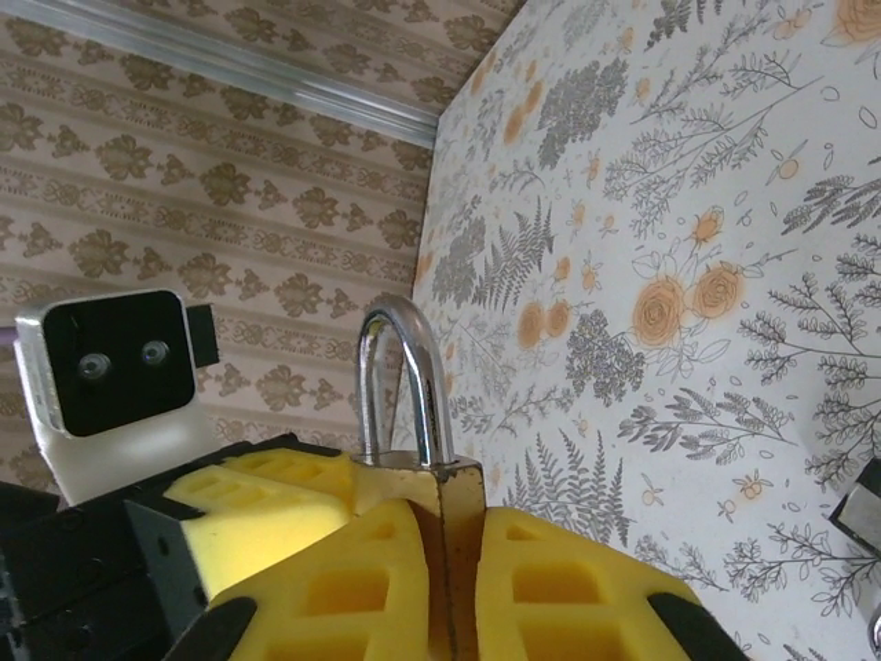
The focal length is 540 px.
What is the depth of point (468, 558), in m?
0.09
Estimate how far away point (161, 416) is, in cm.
17.8
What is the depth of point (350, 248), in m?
0.86
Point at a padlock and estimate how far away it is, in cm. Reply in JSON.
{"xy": [442, 482], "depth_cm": 8.7}
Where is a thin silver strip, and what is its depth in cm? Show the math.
Position in the image: (99, 21)
Endpoints: (216, 80), (227, 44)
Span in the image = sqrt((227 - 216)^2 + (80 - 44)^2) = 38 px
Real span ≈ 5.5 cm
Distance from the camera = focal length * real span / span in the image = 540 * 5.5 / 38 = 78.2 cm
